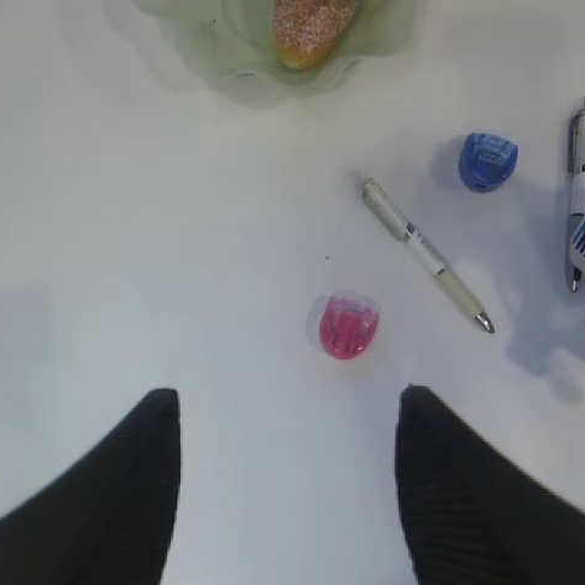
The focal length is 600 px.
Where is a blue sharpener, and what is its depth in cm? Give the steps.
Position in the image: (489, 155)
Opposite edges: (478, 190), (496, 135)
Apparent size = sqrt((496 - 478)^2 + (190 - 135)^2) = 58 px
True size: about 4.1 cm
Distance from the camera = focal length * true size / apparent size = 600 * 4.1 / 58 = 42.4 cm
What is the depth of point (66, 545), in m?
0.068
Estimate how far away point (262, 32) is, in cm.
47.1
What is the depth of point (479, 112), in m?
0.457
